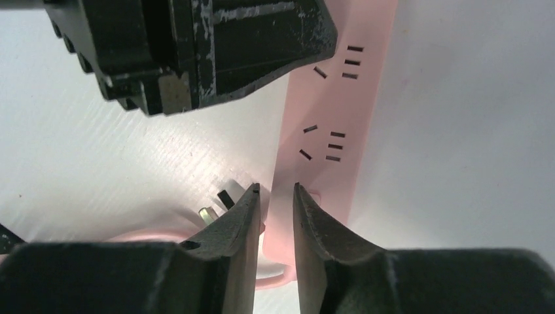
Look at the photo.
### Estimate the camera's range to pixel x=512, y=214.
1) 244 millimeters 2) 342 millimeters 3) 123 millimeters 4) 173 millimeters
4

### How far is it from pixel x=427, y=50 over to pixel x=394, y=131?
1) 48 millimeters 2) 22 millimeters 3) 10 millimeters
1

### From this vantage point, how far off is pixel x=394, y=131?
1) 106 millimeters 2) 169 millimeters
2

### How much more distant than pixel x=417, y=168 is pixel x=116, y=225?
1) 29 millimeters 2) 57 millimeters
1

### Need the camera-distance difference: pixel x=427, y=50 minus pixel x=304, y=218.
1) 29 millimeters 2) 54 millimeters 3) 16 millimeters
2

